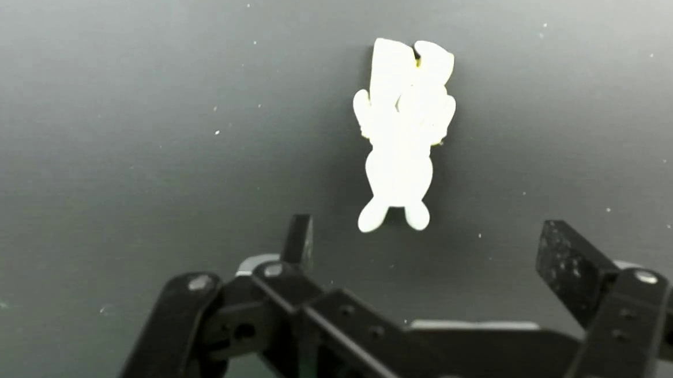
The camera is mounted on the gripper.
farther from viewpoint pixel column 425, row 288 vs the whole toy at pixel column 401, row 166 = pixel column 425, row 288
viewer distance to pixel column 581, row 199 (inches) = 9.0
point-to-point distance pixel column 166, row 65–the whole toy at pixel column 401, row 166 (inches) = 5.2
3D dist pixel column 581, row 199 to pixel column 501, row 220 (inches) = 1.7
